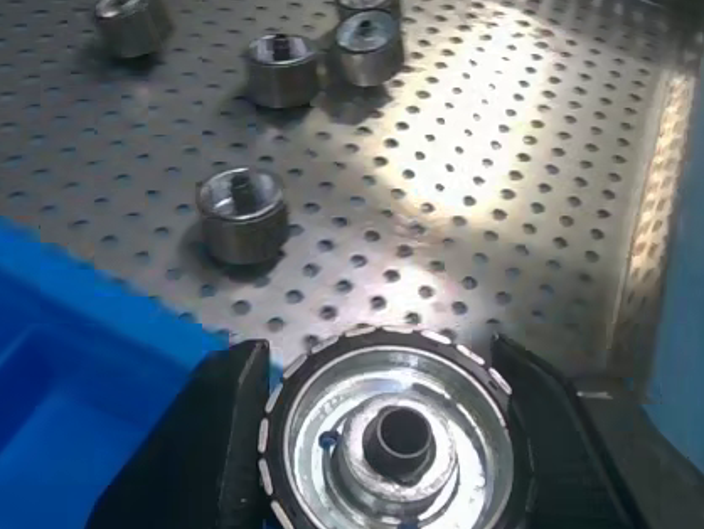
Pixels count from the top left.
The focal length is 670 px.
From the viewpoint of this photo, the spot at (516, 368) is 9.9 centimetres away.
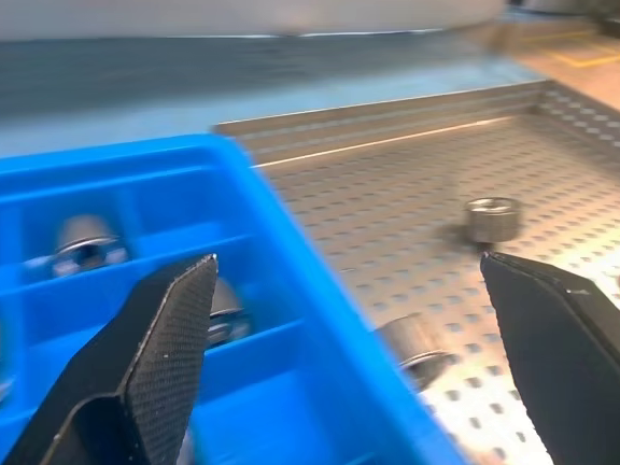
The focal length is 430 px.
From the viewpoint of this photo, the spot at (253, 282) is 20.4 centimetres away.
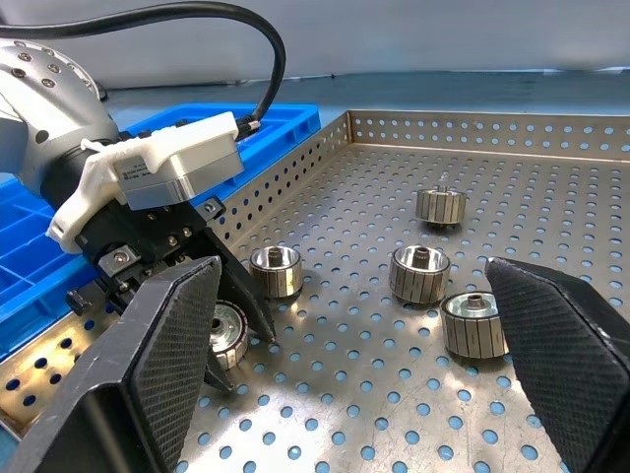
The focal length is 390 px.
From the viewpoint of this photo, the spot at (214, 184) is 15.5 centimetres away.
